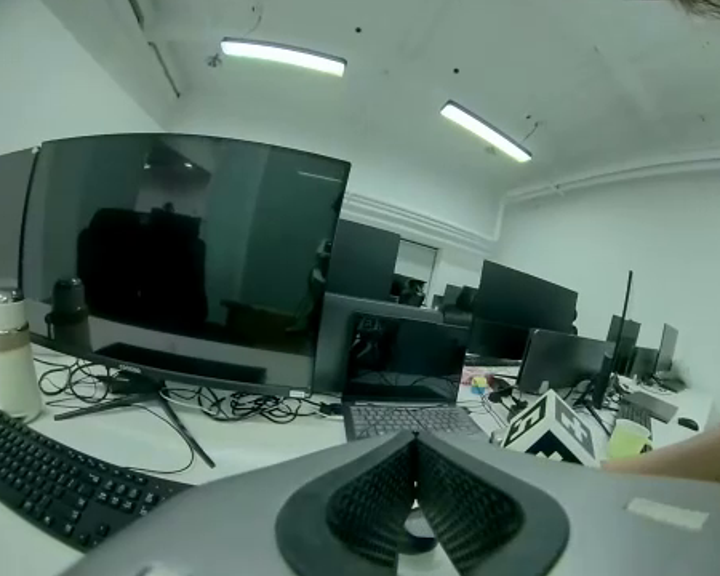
Where along the depth axis is the surface at (210, 336), counting from the camera?
Answer:
33.3 centimetres.
When you look at this picture and think about how far things are from the camera, which would you say is nearer, the surface at (373, 100) or the surface at (269, 461)?
Answer:
The surface at (269, 461).
how far the surface at (533, 290) from the surface at (573, 148)
Answer:
291.0 centimetres.
Estimate the distance from the camera to the surface at (573, 148).
Answer:
210.3 centimetres.
Pick the nearer of the surface at (533, 290) and the surface at (208, 351).
Answer:
The surface at (208, 351).
